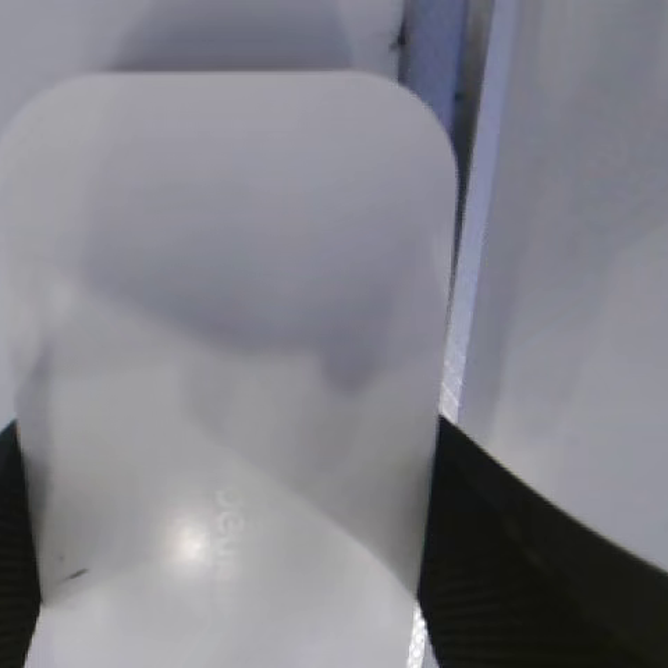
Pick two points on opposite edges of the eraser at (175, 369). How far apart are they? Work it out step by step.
True size ≈ 5.8 cm
Edge pixels: (17, 369), (441, 369)
Size in the image = 441 − 17 = 424 px
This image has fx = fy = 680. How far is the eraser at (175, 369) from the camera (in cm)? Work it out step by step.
Depth = focal length × true size / size in the image = 680 × 5.8 / 424 = 9.3 cm
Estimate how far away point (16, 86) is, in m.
0.116
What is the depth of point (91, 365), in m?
0.092
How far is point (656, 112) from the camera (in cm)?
13.0
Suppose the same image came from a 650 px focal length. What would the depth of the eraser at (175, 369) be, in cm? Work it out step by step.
Depth = focal length × true size / size in the image = 650 × 5.8 / 424 = 8.9 cm
